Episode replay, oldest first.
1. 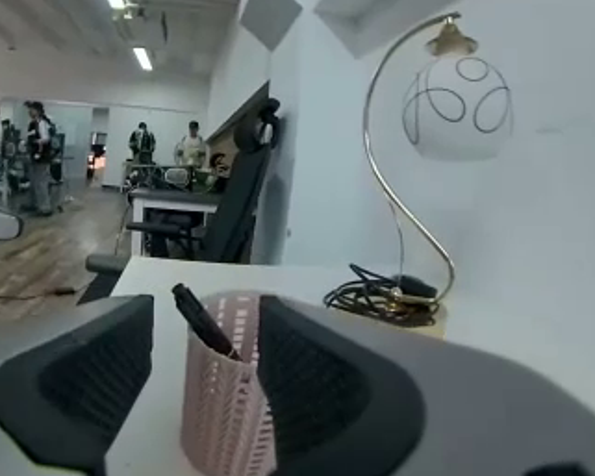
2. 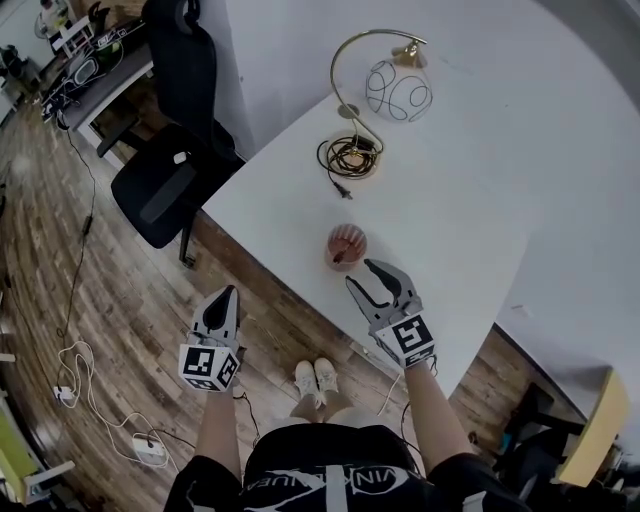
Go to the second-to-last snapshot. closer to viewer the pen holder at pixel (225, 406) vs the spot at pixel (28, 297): the pen holder at pixel (225, 406)
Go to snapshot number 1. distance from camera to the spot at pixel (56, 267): 1.73 m
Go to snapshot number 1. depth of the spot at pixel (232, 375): 0.14 m
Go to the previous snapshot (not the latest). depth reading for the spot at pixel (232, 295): 0.20 m
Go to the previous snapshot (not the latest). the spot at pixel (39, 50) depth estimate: 2.64 m
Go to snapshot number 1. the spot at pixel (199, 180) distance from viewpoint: 1.63 m
